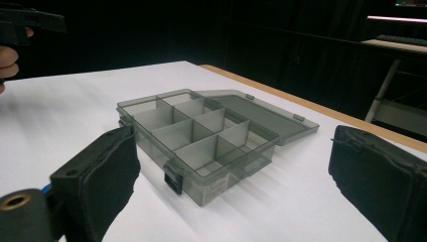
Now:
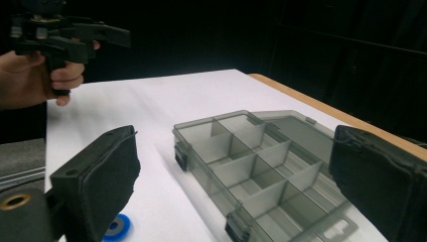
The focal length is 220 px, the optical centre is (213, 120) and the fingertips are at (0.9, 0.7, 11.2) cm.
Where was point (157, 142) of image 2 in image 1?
[104, 124]
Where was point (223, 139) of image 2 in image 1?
[165, 112]
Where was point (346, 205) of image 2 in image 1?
[263, 147]
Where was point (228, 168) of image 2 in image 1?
[167, 132]
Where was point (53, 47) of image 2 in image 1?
out of view
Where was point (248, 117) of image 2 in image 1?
[191, 95]
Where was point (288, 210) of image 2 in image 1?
[221, 161]
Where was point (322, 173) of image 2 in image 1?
[253, 132]
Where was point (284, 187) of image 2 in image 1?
[216, 141]
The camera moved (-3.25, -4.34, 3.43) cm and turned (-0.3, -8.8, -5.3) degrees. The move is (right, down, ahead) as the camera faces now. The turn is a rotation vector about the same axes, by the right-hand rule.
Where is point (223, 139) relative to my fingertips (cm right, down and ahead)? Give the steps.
Match in image 1: (165, 112)
Lens distortion: small
Without the rotation = (165, 112) rotated by (0.3, 8.8, 5.3) degrees = (200, 108)
Parallax in y = 108 - 139 = -31 px
Pixels from centre = 108 - 120 = -12 px
Depth = (focal length × move down - pixels from centre × move ahead) / parallax = (220 × (-4.34) - (-12) × 3.43) / (-31) = (-954.8 - (-41.16)) / (-31) = -913.64 / (-31) = 29.5 cm
Right of the camera = (x - centre x) × depth / focal length = (223 - 213) × 29.5 / 220 = 1.3 cm
Down from the camera = (y - centre y) × depth / focal length = (139 - 120) × 29.5 / 220 = 2.5 cm
From the fingertips = (right, down, depth) - fingertips = (1.3, 2.5, 29.5) - (0.9, 0.7, 11.2) = (0.4, 1.8, 18.3) cm
Between the fingers? no
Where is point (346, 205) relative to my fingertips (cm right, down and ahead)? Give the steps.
Match in image 1: (263, 147)
Lens distortion: small
Without the rotation = (263, 147) rotated by (0.3, 8.8, 5.3) degrees = (297, 153)
Parallax in y = 153 - 205 = -52 px
Pixels from centre = 153 - 120 = 33 px
Depth = (focal length × move down - pixels from centre × move ahead) / parallax = (220 × (-4.34) - 33 × 3.43) / (-52) = (-954.8 - 113.19) / (-52) = -1067.99 / (-52) = 20.5 cm
Right of the camera ≈ 12.6 cm
Down from the camera ≈ 8.0 cm
From the fingertips = (right, down, depth) - fingertips = (12.6, 8.0, 20.5) - (0.9, 0.7, 11.2) = (11.7, 7.3, 9.3) cm
Between the fingers? no
